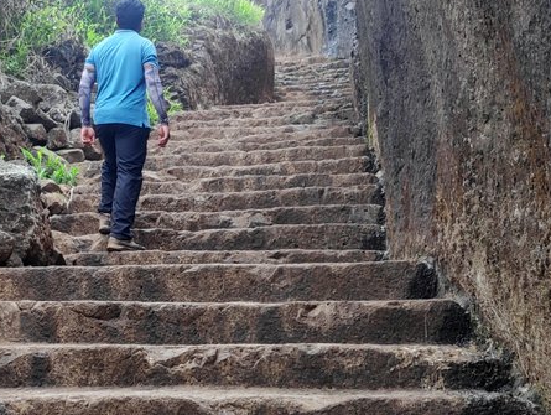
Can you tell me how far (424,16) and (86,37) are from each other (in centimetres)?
617

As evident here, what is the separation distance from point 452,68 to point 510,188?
756 millimetres

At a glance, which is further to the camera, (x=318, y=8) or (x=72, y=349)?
(x=318, y=8)

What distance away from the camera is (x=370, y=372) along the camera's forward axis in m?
3.59

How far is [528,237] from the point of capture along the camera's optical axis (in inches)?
134

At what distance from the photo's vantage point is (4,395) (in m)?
3.33

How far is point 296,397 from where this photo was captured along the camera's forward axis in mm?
3368

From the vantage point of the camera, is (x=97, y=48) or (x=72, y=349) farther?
(x=97, y=48)

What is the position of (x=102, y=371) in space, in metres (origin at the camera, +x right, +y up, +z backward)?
(-0.71, -0.67, -3.60)

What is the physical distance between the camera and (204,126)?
896 centimetres

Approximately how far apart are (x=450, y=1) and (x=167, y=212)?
274cm

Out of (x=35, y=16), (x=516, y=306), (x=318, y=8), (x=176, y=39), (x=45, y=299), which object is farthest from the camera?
(x=318, y=8)

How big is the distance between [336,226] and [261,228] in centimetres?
45

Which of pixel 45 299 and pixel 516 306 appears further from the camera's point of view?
pixel 45 299

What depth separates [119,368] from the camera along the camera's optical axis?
3616 mm

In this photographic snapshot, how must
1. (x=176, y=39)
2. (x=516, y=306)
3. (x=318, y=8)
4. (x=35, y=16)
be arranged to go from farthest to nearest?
1. (x=318, y=8)
2. (x=176, y=39)
3. (x=35, y=16)
4. (x=516, y=306)

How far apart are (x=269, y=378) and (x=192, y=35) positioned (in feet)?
29.4

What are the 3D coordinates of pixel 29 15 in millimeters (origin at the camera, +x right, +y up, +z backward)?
(-2618, 2039, -9168)

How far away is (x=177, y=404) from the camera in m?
3.27

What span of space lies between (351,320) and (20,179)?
2044 mm

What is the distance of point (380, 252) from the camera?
5.31 m

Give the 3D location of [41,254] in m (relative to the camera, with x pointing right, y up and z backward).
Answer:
(-1.32, -0.27, -4.93)

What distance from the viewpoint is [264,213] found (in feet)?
19.0
